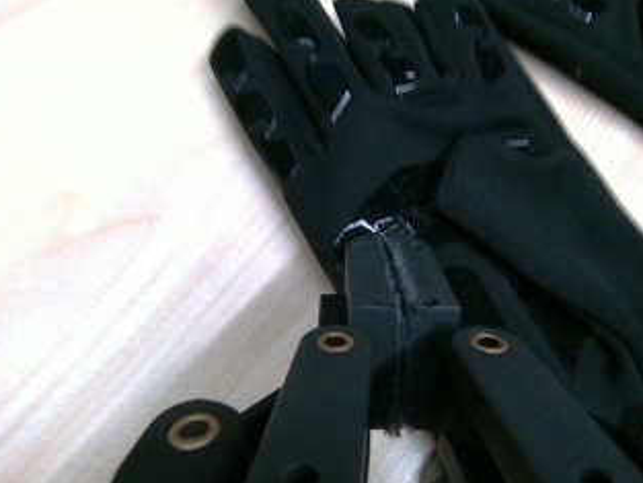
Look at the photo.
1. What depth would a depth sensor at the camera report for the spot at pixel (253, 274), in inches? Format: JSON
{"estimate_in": 4.9}
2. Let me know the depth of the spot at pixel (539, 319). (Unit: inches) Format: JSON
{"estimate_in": 4.3}
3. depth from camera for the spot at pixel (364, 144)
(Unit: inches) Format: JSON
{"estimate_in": 4.9}
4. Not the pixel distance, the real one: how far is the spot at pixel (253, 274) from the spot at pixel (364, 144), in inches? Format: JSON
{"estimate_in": 1.9}
